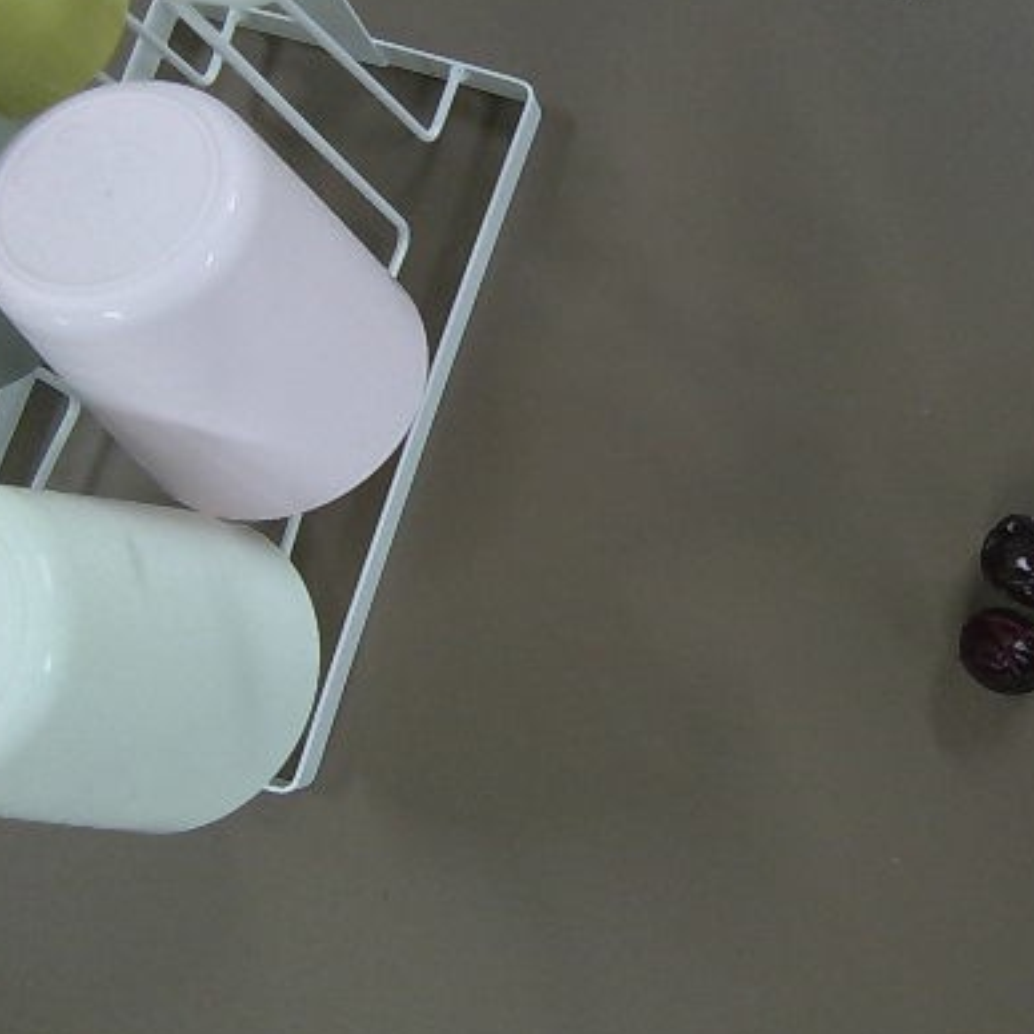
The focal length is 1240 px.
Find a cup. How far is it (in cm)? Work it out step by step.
Location: (59, 656)
Endpoints: (50, 819), (91, 500)
Apparent size = √((91 - 50)² + (819 - 500)²) = 322 px
Real size ≈ 6.0 cm
Distance from the camera = focal length · real size / apparent size = 1240 · 6.0 / 322 = 23.1 cm
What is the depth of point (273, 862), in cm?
36.0
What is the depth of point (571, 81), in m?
0.402
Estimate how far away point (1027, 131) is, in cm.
39.2
